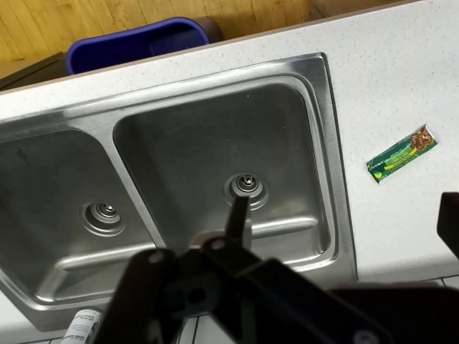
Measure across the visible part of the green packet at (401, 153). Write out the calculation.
Physical span ≈ 13.0 cm
Opposite edges: (371, 173), (431, 134)
Apparent span = sqrt((431 - 371)^2 + (173 - 134)^2) = 72 px
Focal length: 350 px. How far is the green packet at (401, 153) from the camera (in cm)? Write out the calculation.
Distance from the camera = focal length * physical span / apparent span = 350 * 13.0 / 72 = 63.2 cm
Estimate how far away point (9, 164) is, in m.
0.788
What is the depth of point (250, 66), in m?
0.568
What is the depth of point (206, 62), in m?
0.566
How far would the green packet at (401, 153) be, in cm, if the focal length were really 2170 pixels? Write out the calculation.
Distance from the camera = focal length * physical span / apparent span = 2170 * 13.0 / 72 = 391.8 cm
